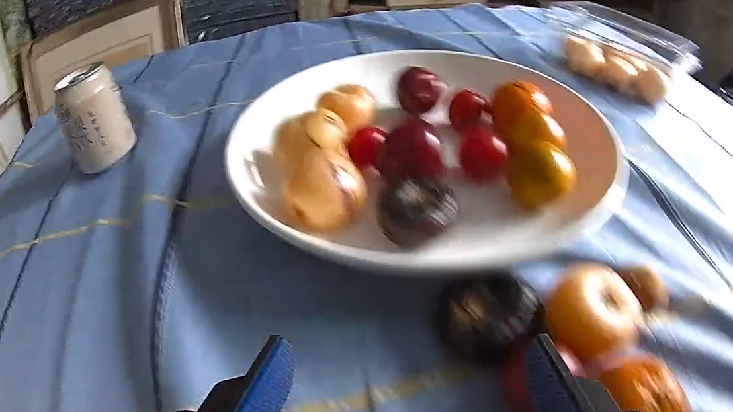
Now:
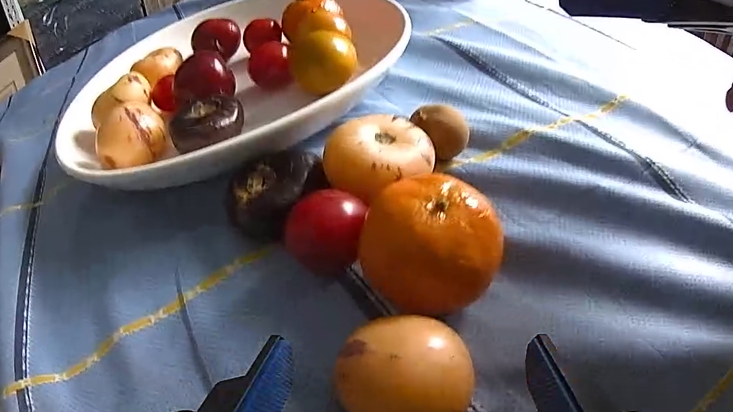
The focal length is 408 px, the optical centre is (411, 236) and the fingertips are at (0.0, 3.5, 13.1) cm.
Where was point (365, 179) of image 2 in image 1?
[586, 338]
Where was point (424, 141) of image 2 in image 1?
[637, 311]
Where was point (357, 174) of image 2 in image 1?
[580, 331]
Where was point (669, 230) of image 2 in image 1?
out of view
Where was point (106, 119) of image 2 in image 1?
[302, 164]
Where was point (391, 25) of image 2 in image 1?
[607, 151]
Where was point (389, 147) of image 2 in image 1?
[612, 311]
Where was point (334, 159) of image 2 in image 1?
[562, 310]
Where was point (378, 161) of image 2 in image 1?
[601, 324]
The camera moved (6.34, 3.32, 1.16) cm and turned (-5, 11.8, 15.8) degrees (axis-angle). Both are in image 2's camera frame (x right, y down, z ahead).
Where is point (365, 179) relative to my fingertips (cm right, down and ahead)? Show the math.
In image 1: (586, 338)
Lens distortion: too large to triangulate
Depth ≈ 15.1 cm
Right of the camera = (x − centre x) × depth ÷ focal length = (365 − 411) × 15.1 ÷ 408 = -1.7 cm
Down from the camera = (y − centre y) × depth ÷ focal length = (179 − 236) × 15.1 ÷ 408 = -2.1 cm
Offset = (right, down, depth) − fingertips = (-1.7, -2.1, 15.1) − (0.0, 3.5, 13.1) = (-1.7, -5.6, 2.0) cm
Between the fingers? no
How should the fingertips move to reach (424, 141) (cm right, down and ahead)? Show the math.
In image 1: (637, 311)
Lens distortion: too large to triangulate
Depth ≈ 16.5 cm
Right of the camera = (x − centre x) × depth ÷ focal length = (424 − 411) × 16.5 ÷ 408 = 0.5 cm
Down from the camera = (y − centre y) × depth ÷ focal length = (141 − 236) × 16.5 ÷ 408 = -3.8 cm
Offset = (right, down, depth) − fingertips = (0.5, -3.8, 16.5) − (0.0, 3.5, 13.1) = (0.5, -7.3, 3.4) cm
Between the fingers? no
